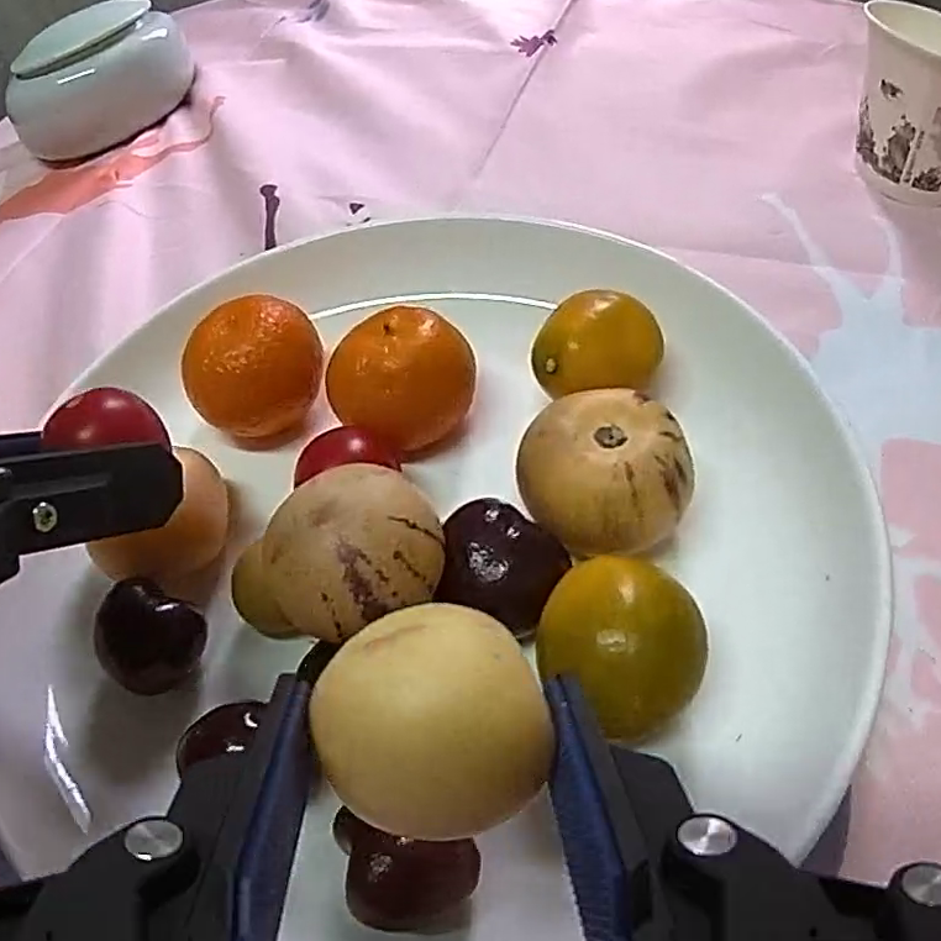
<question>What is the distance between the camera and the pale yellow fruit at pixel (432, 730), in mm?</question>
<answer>101 millimeters</answer>
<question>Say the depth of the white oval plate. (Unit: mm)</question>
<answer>186 millimeters</answer>
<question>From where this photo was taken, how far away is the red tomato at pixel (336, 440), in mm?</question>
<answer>209 millimeters</answer>
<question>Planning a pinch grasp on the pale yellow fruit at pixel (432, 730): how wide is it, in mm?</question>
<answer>35 millimeters</answer>
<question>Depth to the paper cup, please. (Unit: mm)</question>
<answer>227 millimeters</answer>
